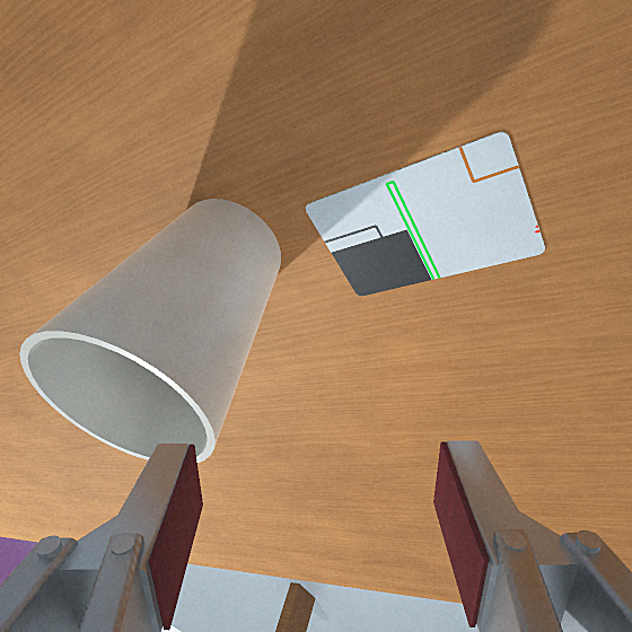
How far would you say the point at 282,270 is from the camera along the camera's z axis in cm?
24.5

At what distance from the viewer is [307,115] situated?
7.33 inches

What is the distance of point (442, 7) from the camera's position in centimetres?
15.0

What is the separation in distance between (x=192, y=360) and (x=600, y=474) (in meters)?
0.247

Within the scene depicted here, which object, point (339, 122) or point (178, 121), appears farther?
point (178, 121)

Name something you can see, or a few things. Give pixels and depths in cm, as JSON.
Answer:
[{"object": "card", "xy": [431, 218], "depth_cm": 19.9}, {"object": "cup", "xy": [164, 326], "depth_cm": 16.2}]

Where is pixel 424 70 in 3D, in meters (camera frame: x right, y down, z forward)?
(0.036, -0.081, 0.163)

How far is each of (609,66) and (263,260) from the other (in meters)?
0.140

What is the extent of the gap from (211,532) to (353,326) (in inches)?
15.96

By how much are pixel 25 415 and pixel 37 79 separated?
0.374 m

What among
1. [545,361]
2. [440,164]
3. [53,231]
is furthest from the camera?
[53,231]

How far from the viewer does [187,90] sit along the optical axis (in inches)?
7.63

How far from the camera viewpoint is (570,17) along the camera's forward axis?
0.467 feet

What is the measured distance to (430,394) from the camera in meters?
0.277

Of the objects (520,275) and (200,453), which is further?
(520,275)

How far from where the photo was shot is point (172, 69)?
190 millimetres

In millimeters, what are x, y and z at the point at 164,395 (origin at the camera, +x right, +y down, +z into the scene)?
(-67, 35, 219)

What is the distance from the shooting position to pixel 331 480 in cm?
38.3
